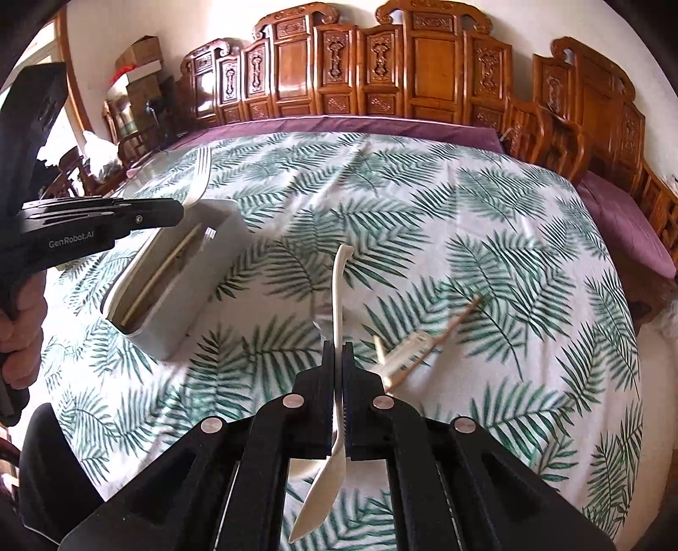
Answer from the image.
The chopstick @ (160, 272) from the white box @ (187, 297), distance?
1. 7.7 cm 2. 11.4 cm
2.
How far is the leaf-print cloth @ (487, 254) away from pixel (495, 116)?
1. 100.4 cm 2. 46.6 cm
1.
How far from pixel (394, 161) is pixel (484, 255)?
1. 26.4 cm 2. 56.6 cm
1.
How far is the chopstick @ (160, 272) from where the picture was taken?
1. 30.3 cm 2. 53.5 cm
1.
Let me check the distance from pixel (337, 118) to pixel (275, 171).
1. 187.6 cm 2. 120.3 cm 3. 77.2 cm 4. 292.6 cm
3.
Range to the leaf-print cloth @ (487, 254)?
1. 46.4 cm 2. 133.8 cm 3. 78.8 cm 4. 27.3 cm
4.
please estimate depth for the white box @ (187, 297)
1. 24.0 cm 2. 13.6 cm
1.
